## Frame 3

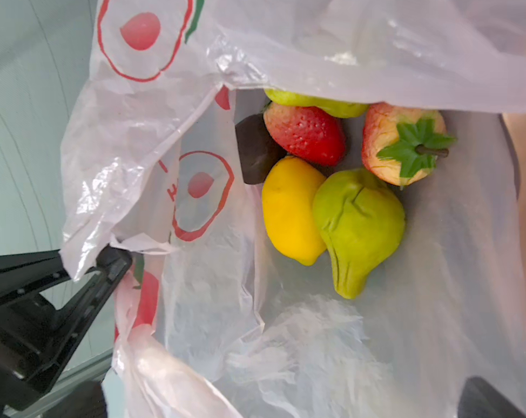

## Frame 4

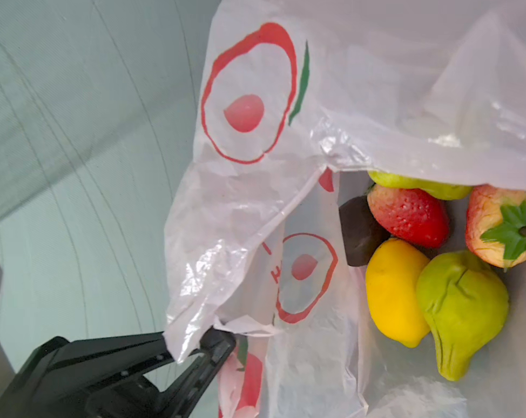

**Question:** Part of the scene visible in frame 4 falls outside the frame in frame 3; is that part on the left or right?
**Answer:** Left

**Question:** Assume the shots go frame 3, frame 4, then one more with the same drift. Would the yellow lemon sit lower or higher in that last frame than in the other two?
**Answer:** Lower

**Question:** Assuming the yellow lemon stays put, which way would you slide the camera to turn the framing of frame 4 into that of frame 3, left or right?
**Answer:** Right

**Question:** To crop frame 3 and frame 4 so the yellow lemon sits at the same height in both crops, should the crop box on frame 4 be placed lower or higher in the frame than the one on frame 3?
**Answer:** Lower

